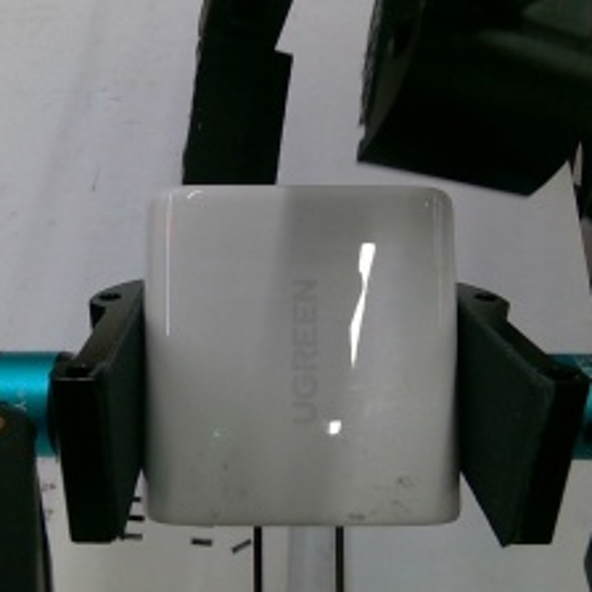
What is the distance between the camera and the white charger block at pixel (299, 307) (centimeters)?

9

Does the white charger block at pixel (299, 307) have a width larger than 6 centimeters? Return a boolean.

false

